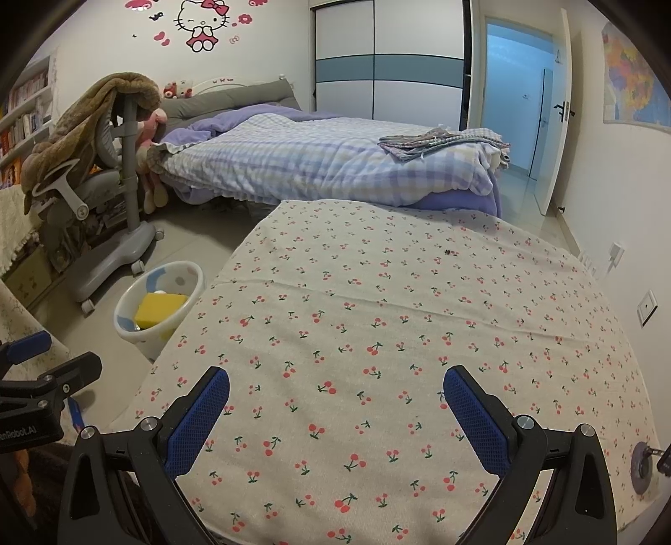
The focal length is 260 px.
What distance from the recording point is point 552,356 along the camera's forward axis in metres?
0.242

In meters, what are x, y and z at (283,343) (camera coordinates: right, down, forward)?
(-0.058, 0.052, 0.269)

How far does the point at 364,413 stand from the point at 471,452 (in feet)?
0.345

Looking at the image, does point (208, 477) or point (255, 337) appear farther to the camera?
point (255, 337)

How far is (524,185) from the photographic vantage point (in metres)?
2.222

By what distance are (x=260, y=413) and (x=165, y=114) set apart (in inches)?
72.50

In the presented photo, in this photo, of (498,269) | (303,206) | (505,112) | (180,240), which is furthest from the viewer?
(505,112)

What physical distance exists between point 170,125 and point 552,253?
1994mm

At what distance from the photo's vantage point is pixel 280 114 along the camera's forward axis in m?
1.412

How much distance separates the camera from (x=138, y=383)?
532 mm

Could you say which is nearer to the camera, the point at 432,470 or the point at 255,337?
the point at 432,470

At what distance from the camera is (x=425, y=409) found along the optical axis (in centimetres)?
21.0

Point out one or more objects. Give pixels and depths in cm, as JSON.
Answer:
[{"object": "cherry-print cloth", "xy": [399, 336], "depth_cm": 27.6}]

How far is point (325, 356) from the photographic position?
256 millimetres

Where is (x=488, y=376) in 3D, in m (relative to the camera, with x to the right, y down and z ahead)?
(0.158, 0.085, 0.229)

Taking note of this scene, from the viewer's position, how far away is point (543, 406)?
195 mm

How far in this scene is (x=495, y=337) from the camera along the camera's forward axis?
271 mm

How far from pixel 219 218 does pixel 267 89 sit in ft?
4.845
